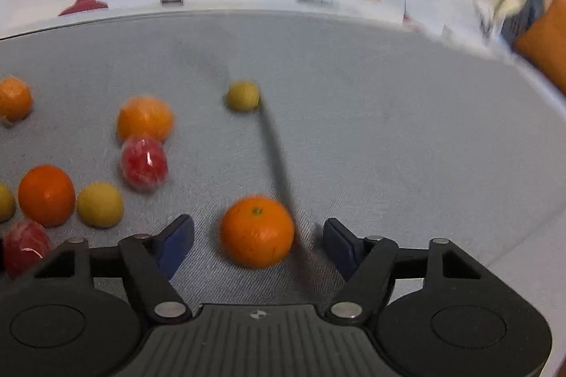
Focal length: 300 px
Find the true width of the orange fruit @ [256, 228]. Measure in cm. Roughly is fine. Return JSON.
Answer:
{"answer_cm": 4}
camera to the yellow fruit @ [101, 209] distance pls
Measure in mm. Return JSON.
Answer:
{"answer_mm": 144}
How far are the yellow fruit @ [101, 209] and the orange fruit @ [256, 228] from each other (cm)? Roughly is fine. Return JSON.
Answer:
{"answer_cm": 8}
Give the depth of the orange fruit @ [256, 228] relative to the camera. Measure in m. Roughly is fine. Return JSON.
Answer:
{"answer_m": 0.14}
